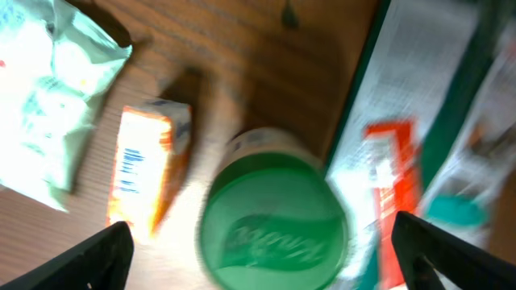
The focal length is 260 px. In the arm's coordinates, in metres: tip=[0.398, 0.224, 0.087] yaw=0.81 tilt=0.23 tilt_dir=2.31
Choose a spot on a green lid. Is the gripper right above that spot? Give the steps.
Green lid: at (272, 238)
Spot straight below the gripper: (254, 230)
Gap right in the picture ≈ 0.007 m
Gap up in the picture ≈ -0.003 m
Picture right, in the arm's axes = (cos(yaw), sin(yaw)) = (cos(0.81), sin(0.81)) = (0.689, 0.724)
Picture up, in the arm's axes = (-sin(yaw), cos(yaw)) = (-0.724, 0.689)
Move = gap right × picture right + gap up × picture up = 0.007 × (0.689, 0.724) + (-0.003) × (-0.724, 0.689) = (0.007, 0.003) m
New position = tip + move = (0.398, 0.224) + (0.007, 0.003) = (0.405, 0.227) m
Distance to move = √(0.007² + 0.003²) = 0.008 m
Lined up (within 0.02 m)? 0.008 < 0.02, so yes
